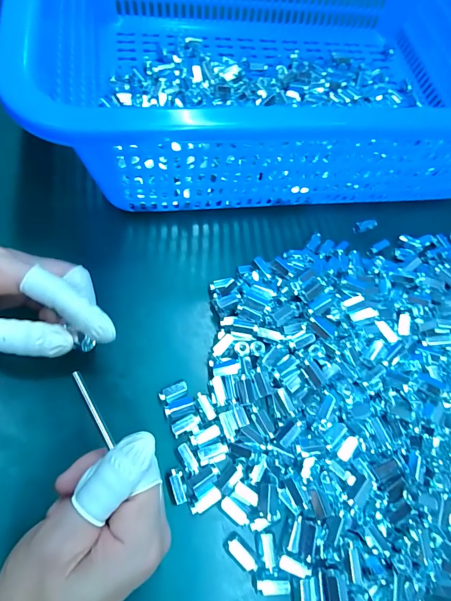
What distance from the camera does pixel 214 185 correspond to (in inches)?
11.24

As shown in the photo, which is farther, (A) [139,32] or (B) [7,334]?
(A) [139,32]

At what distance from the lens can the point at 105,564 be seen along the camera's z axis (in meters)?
0.159

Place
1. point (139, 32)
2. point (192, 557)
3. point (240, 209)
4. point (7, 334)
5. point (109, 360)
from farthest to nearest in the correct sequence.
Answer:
point (139, 32)
point (240, 209)
point (109, 360)
point (192, 557)
point (7, 334)

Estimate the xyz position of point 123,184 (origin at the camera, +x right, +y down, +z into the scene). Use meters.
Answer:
(-0.079, -0.090, 0.266)

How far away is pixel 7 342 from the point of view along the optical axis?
0.648 ft

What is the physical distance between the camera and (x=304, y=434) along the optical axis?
25.0 cm

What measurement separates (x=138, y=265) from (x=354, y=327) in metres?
0.208

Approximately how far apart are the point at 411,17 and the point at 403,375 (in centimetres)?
46.3

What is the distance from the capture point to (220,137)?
0.666 feet

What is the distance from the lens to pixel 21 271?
0.201 meters

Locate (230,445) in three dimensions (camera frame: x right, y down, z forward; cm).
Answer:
(0.3, 10.4, 24.5)

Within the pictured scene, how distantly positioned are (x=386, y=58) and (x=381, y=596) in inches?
22.57

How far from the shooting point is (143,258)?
341 mm

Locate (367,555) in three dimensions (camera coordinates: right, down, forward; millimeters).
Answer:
(95, 171, 230)

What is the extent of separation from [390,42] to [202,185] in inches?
15.23

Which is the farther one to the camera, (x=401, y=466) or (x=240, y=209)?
(x=240, y=209)

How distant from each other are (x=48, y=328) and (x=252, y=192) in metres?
0.197

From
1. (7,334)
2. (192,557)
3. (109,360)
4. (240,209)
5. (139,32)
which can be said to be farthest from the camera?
(139,32)

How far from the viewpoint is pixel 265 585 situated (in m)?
0.217

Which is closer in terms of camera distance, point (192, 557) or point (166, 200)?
point (192, 557)

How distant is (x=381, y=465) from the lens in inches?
9.48

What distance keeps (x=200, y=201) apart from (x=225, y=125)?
115 mm
